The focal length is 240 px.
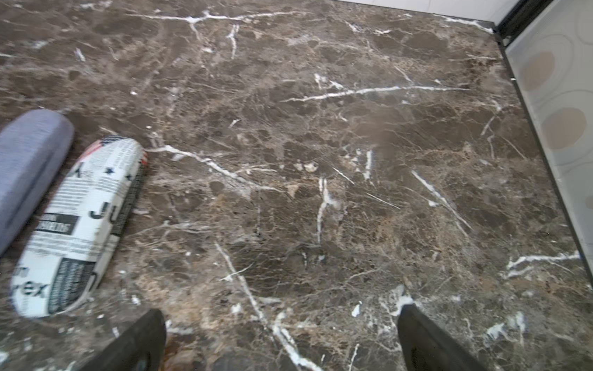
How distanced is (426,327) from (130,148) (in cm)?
26.8

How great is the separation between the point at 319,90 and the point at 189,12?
241 millimetres

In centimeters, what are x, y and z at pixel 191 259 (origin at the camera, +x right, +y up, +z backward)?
(-10.4, -6.8, -22.4)

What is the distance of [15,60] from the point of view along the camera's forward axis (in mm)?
287

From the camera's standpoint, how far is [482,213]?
0.939ft

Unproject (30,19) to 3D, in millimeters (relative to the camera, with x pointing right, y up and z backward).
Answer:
(-388, 226, -317)

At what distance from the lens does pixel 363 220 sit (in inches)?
10.39

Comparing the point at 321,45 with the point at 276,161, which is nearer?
the point at 276,161

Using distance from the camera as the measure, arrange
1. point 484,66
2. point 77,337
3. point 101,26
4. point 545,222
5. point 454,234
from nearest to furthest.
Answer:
point 77,337 < point 454,234 < point 545,222 < point 101,26 < point 484,66

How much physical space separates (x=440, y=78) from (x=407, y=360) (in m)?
0.387

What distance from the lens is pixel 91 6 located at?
341 millimetres

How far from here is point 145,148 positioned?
0.263 metres

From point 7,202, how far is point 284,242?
25.3 cm

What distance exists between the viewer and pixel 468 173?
30.6 cm

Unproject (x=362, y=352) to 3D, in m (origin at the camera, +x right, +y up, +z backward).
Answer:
(0.058, -0.140, -0.215)

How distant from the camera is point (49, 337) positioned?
18.5cm

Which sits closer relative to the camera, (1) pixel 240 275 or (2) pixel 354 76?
(1) pixel 240 275

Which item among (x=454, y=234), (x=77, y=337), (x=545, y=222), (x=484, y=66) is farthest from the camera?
(x=484, y=66)

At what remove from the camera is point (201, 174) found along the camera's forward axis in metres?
0.260

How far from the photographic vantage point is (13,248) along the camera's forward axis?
0.206m

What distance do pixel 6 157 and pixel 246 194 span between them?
0.736ft

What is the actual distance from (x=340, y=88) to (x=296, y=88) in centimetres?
6.3
